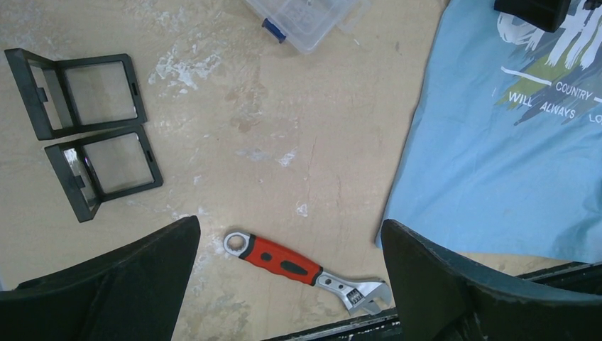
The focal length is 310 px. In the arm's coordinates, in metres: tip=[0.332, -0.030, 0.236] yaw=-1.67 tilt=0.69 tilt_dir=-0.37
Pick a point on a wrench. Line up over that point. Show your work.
Wrench: at (260, 251)
Spot straight below the gripper: (256, 159)
Gap right in the image ≈ 0.002 m
Gap up in the image ≈ -0.112 m
Image right, in the arm's axes = (cos(yaw), sin(yaw)) = (cos(-1.67), sin(-1.67)) = (-0.099, -0.995)
Image up, in the arm's axes = (-sin(yaw), cos(yaw)) = (0.995, -0.099)
Move = gap right × image right + gap up × image up = 0.002 × (-0.099, -0.995) + (-0.112) × (0.995, -0.099) = (-0.112, 0.009) m
Goal = tip + move = (0.332, -0.030) + (-0.112, 0.009) = (0.220, -0.021) m
Distance to move = √((-0.112)² + 0.009²) = 0.112 m
Already lined up (within 0.02 m)? 0.112 ≥ 0.02, so no
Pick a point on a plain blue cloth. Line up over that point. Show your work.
Plain blue cloth: at (496, 192)
Spot straight below the gripper: (256, 159)
Gap right in the image ≈ 0.353 m
Gap up in the image ≈ -0.056 m
Image right, in the arm's axes = (cos(yaw), sin(yaw)) = (cos(-1.67), sin(-1.67)) = (-0.099, -0.995)
Image up, in the arm's axes = (-sin(yaw), cos(yaw)) = (0.995, -0.099)
Move = gap right × image right + gap up × image up = 0.353 × (-0.099, -0.995) + (-0.056) × (0.995, -0.099) = (-0.091, -0.346) m
Goal = tip + move = (0.332, -0.030) + (-0.091, -0.346) = (0.241, -0.376) m
Distance to move = √((-0.091)² + (-0.346)²) = 0.358 m
Already lined up (within 0.02 m)? 0.358 ≥ 0.02, so no
